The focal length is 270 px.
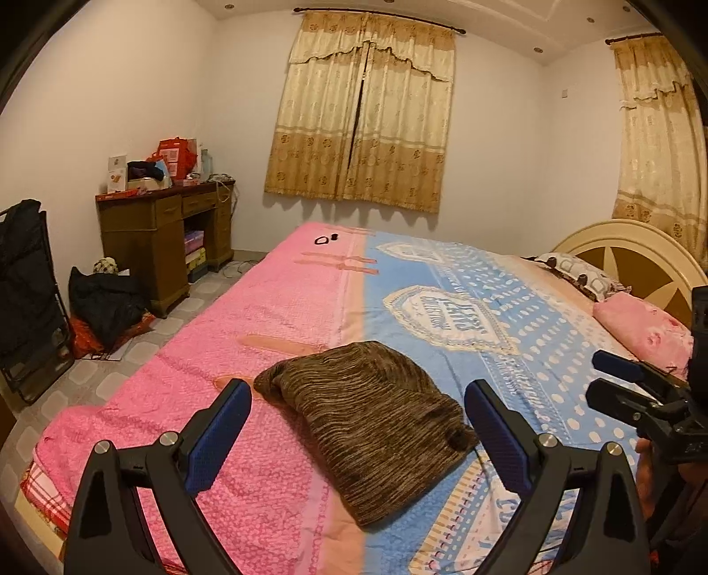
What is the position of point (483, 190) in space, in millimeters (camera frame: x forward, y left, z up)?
(2170, -1175, 1042)

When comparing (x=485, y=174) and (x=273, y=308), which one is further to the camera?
(x=485, y=174)

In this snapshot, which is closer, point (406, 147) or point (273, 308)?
point (273, 308)

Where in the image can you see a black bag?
(106, 301)

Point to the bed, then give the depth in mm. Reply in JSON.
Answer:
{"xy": [266, 310], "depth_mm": 532}

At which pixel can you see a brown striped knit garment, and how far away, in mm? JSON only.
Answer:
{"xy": [372, 425], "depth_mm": 276}

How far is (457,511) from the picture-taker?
21.1 centimetres

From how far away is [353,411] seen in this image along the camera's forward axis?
0.288m

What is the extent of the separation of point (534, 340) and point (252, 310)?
2.206ft

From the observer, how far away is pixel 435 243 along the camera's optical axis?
4.953 ft

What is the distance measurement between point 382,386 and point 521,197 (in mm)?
2664

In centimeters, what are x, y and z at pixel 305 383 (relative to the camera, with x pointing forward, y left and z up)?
(30.8, 6.0, -9.4)

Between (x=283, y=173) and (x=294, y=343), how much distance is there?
207.6 cm

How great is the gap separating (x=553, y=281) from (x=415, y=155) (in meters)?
1.517

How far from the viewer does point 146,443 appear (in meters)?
0.206

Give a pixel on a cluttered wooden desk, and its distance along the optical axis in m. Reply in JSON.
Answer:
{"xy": [164, 235], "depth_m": 1.303}

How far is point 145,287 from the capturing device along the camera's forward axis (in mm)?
1306

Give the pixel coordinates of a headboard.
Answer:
(637, 248)

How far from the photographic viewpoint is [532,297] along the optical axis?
2.871 feet

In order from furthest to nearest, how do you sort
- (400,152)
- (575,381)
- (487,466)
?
1. (400,152)
2. (575,381)
3. (487,466)

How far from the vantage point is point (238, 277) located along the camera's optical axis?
2.082 meters

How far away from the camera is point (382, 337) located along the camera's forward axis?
51.3 centimetres
